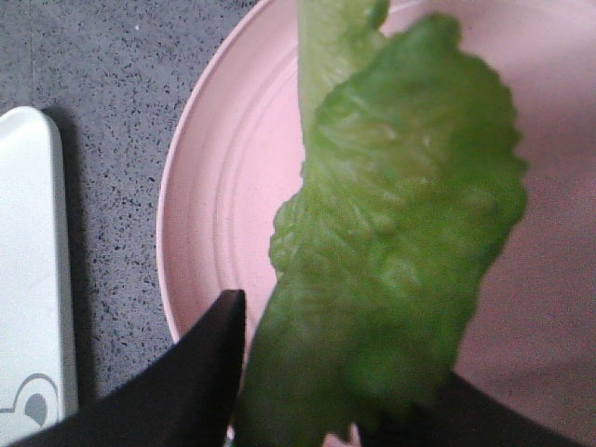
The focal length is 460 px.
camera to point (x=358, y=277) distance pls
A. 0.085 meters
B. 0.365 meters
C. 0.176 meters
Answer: A
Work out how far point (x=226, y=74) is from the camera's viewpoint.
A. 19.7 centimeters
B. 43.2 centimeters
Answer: A
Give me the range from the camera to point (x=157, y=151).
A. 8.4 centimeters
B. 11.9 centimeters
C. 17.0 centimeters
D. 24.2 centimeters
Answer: D
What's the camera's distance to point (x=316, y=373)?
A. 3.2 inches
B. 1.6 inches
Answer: A
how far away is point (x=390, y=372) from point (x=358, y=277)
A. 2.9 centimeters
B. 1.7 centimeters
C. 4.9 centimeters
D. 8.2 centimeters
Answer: B
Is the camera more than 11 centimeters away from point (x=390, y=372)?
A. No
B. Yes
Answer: A
